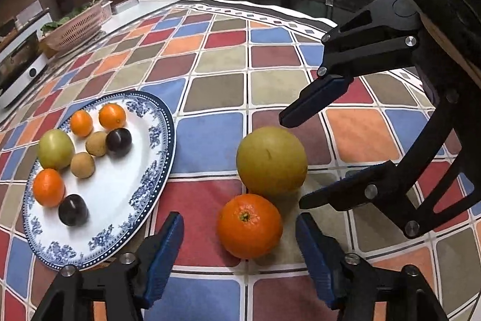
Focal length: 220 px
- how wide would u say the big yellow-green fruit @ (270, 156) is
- 4.5 centimeters.
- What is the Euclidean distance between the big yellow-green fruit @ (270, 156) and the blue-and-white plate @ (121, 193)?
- 13.2 centimeters.
